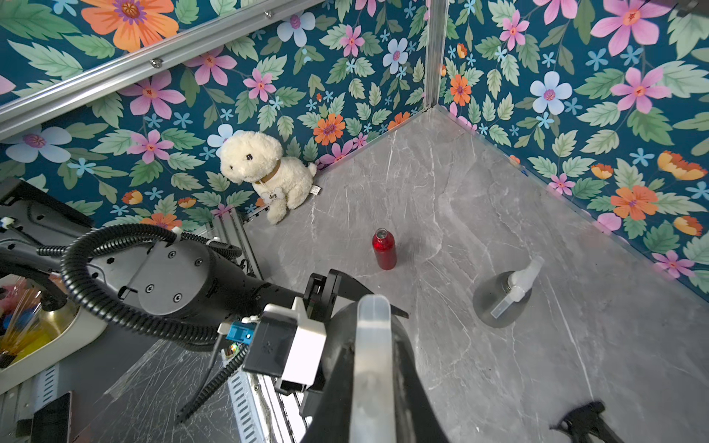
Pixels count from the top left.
What's the camera's distance to the whitish nozzle at [372, 346]?
3.2 inches
